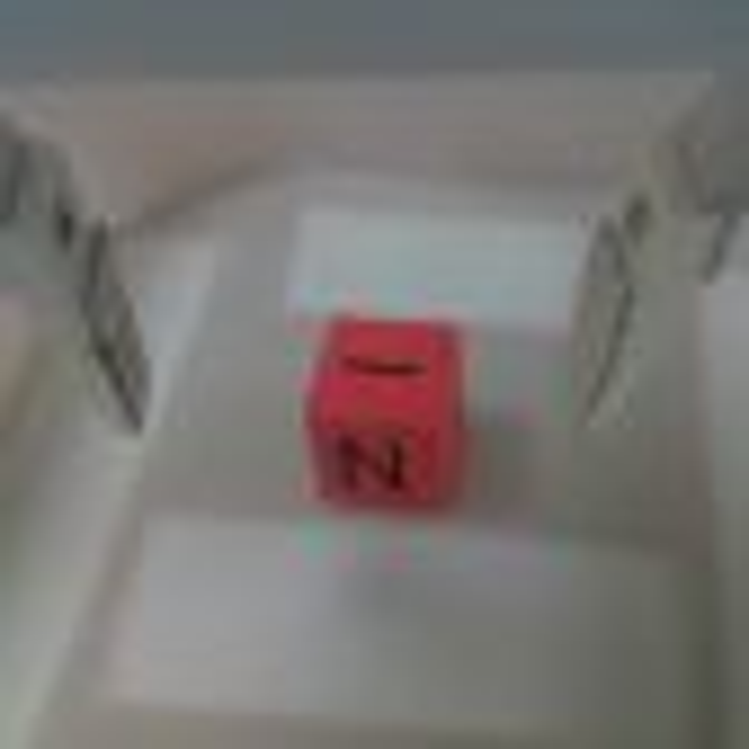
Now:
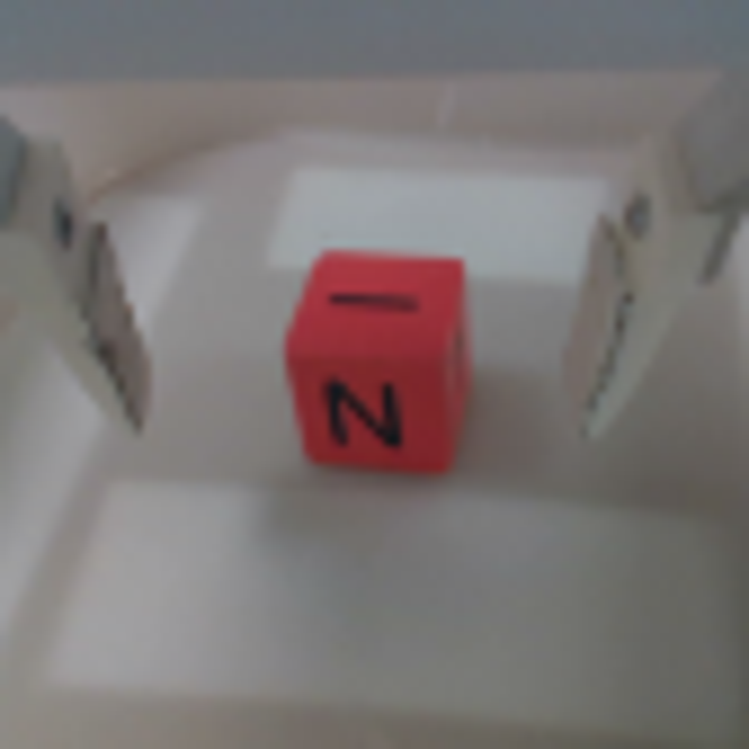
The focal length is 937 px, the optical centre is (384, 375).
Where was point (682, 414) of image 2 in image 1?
[655, 457]
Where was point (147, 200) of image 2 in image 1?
[170, 243]
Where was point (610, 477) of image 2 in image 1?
[590, 516]
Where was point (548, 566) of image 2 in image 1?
[534, 598]
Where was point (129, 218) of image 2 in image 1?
[154, 261]
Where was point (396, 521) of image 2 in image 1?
[402, 556]
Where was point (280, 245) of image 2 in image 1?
[294, 289]
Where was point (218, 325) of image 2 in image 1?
[239, 368]
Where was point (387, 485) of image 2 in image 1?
[394, 523]
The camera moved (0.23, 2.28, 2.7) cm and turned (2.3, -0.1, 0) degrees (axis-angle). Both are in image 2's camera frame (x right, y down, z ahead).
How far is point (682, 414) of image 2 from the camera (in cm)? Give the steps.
Same point in image 1: (655, 457)
Lens distortion: small
Corrected for the turn = (655, 457) rotated by (-2.3, 0.1, 0) degrees = (658, 495)
Shift in y = 495 - 414 = 81 px
Pixels from centre = 495 - 375 = 120 px
Depth = (focal length * move down - pixels from centre * move ahead) / shift = (937 * 2.28 - 120 * 2.7) / 81 = (2136.36 - 324) / 81 = 1812.36 / 81 = 22.4 cm
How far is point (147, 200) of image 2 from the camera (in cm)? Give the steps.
Same point in image 1: (170, 243)
Lens distortion: small
Corrected for the turn = (170, 243) rotated by (-2.3, 0.1, 0) degrees = (173, 281)
Shift in y = 281 - 200 = 81 px
Pixels from centre = 281 - 375 = -94 px
Depth = (focal length * move down - pixels from centre * move ahead) / shift = (937 * 2.28 - (-94) * 2.7) / 81 = (2136.36 - (-253.8)) / 81 = 2390.16 / 81 = 29.5 cm
